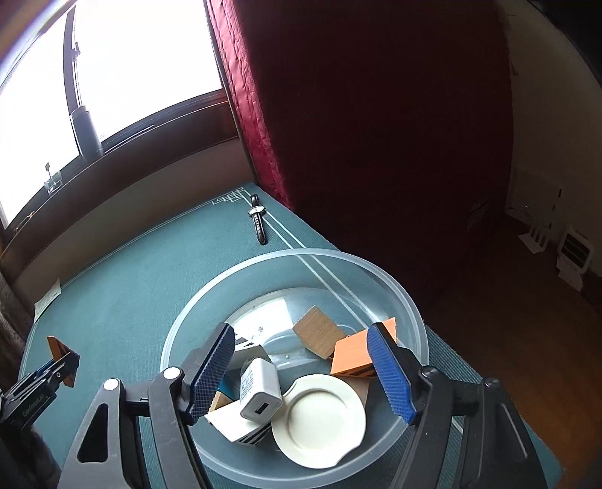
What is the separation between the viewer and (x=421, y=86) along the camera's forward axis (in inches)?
15.62

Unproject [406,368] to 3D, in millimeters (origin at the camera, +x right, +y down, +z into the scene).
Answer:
(39, 39, 76)

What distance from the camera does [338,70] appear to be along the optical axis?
0.315 m

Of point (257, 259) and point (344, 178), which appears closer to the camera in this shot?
point (257, 259)

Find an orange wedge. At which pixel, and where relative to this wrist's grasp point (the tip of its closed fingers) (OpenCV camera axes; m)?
(354, 356), offset (0.035, 0.028, 0.023)

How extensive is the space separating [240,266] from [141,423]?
0.691 feet

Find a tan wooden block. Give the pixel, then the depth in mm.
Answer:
[318,333], 187 mm

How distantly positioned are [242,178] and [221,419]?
1.952ft

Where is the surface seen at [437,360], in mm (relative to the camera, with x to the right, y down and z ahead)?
(116, 82, 164)

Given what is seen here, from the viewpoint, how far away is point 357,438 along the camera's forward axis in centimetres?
10.6

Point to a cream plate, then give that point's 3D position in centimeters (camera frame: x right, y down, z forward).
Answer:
(320, 418), at (1.1, 9.9, 12.7)

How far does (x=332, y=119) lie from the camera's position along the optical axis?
0.367m

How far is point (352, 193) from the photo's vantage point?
0.464 metres

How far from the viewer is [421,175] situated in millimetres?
538

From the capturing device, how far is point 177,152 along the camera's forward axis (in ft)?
1.593

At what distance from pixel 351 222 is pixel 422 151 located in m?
0.293

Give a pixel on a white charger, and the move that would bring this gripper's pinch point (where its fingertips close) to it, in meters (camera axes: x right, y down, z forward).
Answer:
(260, 391), offset (-0.028, 0.044, 0.000)

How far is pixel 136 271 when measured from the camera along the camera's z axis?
35.4 centimetres

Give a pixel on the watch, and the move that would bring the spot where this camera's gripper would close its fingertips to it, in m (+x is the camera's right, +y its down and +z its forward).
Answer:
[258,218], offset (-0.074, -0.112, 0.241)

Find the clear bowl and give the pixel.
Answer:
[410,305]

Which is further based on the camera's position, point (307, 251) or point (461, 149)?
point (461, 149)

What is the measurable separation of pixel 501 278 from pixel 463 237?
38.0 cm

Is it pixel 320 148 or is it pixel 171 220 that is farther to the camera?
pixel 171 220
